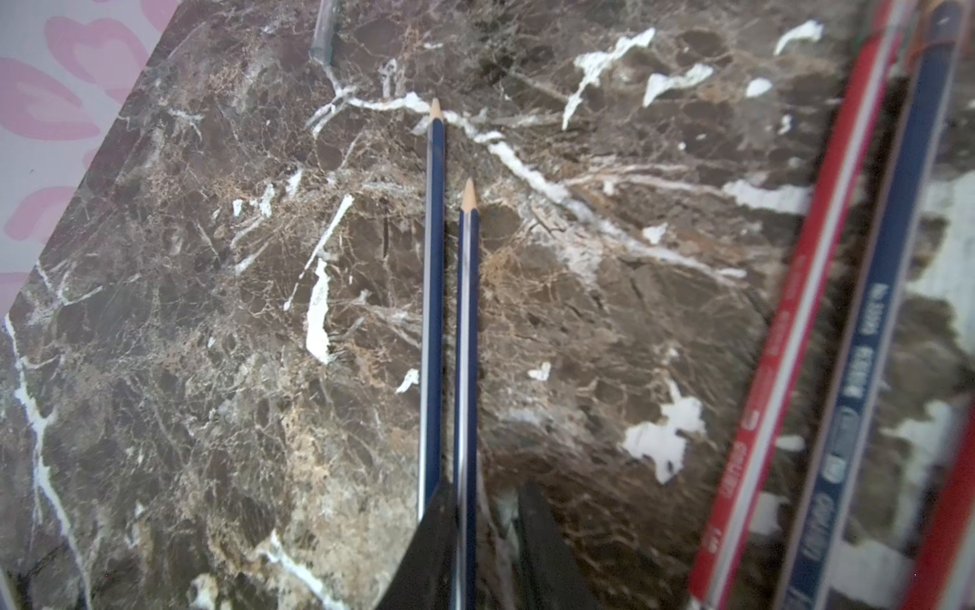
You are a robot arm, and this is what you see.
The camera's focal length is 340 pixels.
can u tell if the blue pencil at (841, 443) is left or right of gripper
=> right
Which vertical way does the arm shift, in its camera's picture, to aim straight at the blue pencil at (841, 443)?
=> up
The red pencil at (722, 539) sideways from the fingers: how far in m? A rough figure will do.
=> right: 0.05
